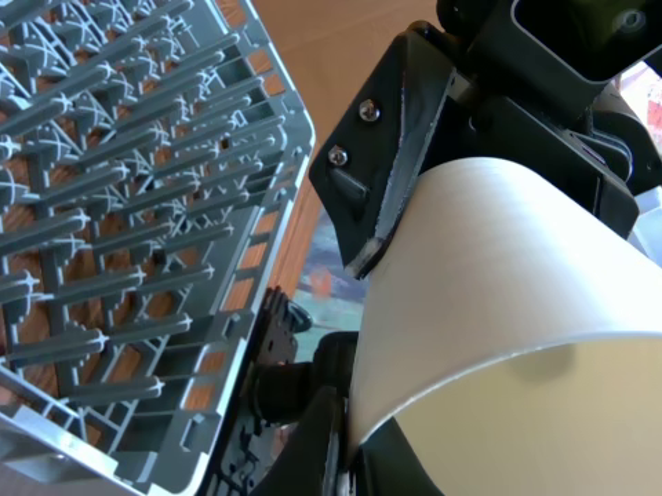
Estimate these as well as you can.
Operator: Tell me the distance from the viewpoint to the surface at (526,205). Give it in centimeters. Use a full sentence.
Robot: The surface at (526,205) appears at a camera distance of 10.1 cm.
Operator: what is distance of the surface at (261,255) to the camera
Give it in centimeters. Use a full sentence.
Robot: The estimated depth of the surface at (261,255) from the camera is 48.4 cm.
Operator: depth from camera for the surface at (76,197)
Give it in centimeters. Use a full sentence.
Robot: The range from the camera to the surface at (76,197) is 34.6 cm.
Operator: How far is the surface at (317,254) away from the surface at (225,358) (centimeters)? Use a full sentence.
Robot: Between the surface at (317,254) and the surface at (225,358), the distance is 76.4 cm.
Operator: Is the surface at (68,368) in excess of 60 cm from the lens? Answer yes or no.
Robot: No
